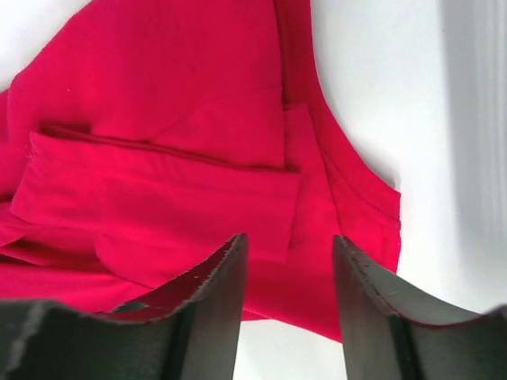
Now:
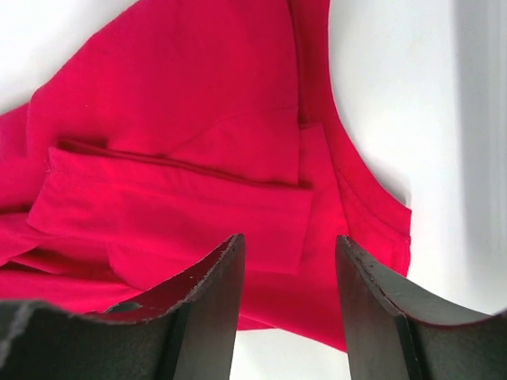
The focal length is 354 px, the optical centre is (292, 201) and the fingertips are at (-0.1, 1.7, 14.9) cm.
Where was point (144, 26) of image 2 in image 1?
[124, 6]
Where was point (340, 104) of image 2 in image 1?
[325, 83]
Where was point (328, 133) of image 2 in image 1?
[313, 114]
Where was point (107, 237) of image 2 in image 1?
[93, 226]
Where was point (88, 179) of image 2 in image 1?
[72, 166]
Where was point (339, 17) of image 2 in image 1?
out of view
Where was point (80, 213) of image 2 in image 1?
[64, 201]
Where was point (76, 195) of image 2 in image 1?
[60, 183]
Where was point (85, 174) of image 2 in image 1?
[69, 160]
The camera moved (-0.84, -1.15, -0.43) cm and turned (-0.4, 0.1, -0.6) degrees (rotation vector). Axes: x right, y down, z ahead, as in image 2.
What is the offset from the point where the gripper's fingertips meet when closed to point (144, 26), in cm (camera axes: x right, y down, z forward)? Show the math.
Match in image 1: (124, 6)
Lens distortion: small
Corrected for the turn = (124, 6) rotated by (0.4, -0.1, 0.6) degrees = (125, 1)
Shift in y = 1 - 26 = -25 px
Pixels from centre = 1 - 201 = -200 px
Depth = (focal length · move down - pixels from centre · move ahead) / shift = (354 · (-1.15) - (-200) · (-0.43)) / (-25) = (-407.1 - 86) / (-25) = -493.1 / (-25) = 19.7 cm
Right of the camera ≈ -8.4 cm
Down from the camera ≈ -9.9 cm
Offset = (right, down, depth) - fingertips = (-8.4, -9.9, 19.7) - (-0.1, 1.7, 14.9) = (-8.3, -11.6, 4.8) cm
Would the fingertips close on that exact spot? no
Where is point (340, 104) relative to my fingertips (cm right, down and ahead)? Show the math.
Match in image 1: (325, 83)
Lens distortion: small
Corrected for the turn = (325, 83) rotated by (0.4, -0.1, 0.6) degrees = (326, 81)
Shift in y = 81 - 104 = -23 px
Pixels from centre = 81 - 201 = -120 px
Depth = (focal length · move down - pixels from centre · move ahead) / shift = (354 · (-1.15) - (-120) · (-0.43)) / (-23) = (-407.1 - 51.6) / (-23) = -458.7 / (-23) = 19.9 cm
Right of the camera = (x - centre x) · depth / focal length = (340 - 292) · 19.9 / 354 = 2.7 cm
Down from the camera = (y - centre y) · depth / focal length = (104 - 201) · 19.9 / 354 = -5.5 cm
Offset = (right, down, depth) - fingertips = (2.7, -5.5, 19.9) - (-0.1, 1.7, 14.9) = (2.8, -7.2, 5.0) cm
Would the fingertips close on that exact spot? no
